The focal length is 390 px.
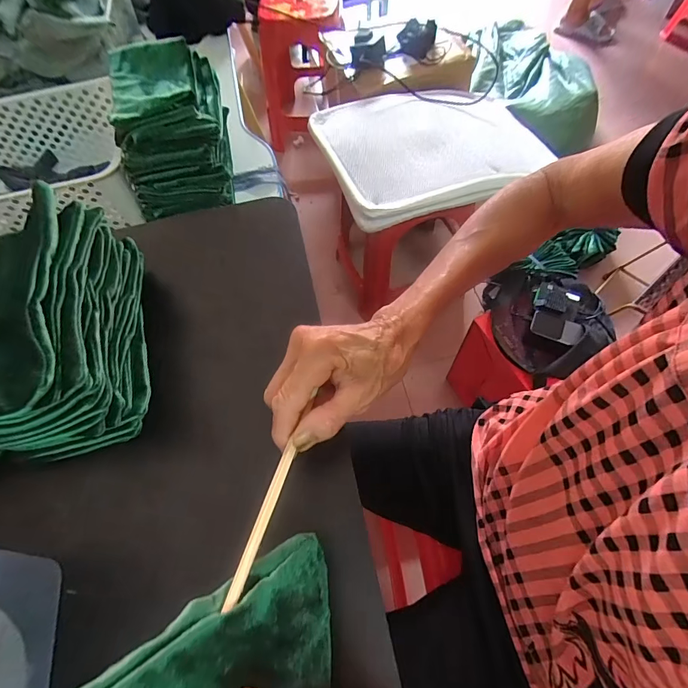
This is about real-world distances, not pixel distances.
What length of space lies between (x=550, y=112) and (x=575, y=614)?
4.661 ft

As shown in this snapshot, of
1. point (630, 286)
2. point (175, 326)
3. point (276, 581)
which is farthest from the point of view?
point (630, 286)

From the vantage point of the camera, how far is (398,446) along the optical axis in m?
0.52

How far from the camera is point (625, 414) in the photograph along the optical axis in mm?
249

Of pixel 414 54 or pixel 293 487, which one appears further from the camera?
pixel 414 54

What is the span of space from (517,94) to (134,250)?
1.50m

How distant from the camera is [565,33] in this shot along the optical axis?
1.69 meters

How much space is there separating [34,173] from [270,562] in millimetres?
708

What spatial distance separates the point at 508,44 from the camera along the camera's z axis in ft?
4.60

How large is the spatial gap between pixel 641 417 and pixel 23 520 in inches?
16.89

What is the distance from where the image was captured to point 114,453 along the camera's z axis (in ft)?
1.04

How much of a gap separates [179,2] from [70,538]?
102.1 cm

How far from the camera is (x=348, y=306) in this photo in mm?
1345

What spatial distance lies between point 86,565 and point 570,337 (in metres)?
0.78

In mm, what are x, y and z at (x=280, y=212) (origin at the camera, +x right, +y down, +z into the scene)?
(-68, -142, 419)

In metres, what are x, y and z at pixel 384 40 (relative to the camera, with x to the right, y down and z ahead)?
(0.107, -0.803, 1.028)

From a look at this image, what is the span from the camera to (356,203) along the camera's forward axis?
2.690 ft

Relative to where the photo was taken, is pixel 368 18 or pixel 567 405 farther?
pixel 368 18

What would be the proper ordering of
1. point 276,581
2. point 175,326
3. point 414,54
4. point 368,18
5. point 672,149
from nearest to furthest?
point 276,581, point 672,149, point 175,326, point 414,54, point 368,18

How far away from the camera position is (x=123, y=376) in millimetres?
309

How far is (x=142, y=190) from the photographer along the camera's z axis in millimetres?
493

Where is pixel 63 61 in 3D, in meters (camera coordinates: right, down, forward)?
(-0.447, -0.451, 0.620)

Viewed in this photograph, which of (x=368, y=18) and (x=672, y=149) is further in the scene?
(x=368, y=18)
